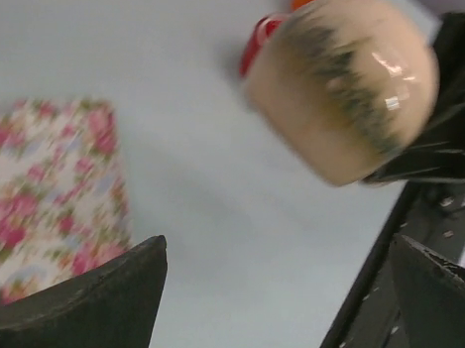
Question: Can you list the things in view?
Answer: In view are a floral cloth-like piece, a shiny tan rounded object, a small red object, a bit of something orange, some dark items, a pale surface and dark gripper fingers.

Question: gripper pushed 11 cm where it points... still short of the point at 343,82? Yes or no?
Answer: no

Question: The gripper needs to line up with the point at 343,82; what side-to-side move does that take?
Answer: 3 cm right.

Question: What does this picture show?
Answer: A blurry close view of a pale tabletop shows a flower-patterned cloth on the left and a shiny rounded object at the upper right, with dark gripper parts at the bottom edge.

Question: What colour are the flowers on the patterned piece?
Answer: The flowers are pink.

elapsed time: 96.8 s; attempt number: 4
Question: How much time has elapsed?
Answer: The elapsed time is 96.8 s.

